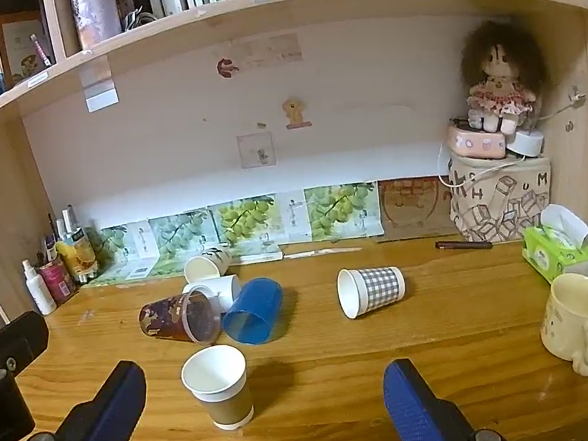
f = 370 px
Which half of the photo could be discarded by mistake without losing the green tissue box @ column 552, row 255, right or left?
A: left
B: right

A

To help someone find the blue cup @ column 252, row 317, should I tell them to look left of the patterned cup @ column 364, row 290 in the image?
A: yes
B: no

A

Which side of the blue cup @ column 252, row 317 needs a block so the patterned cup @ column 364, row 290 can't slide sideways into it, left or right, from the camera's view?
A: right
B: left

A

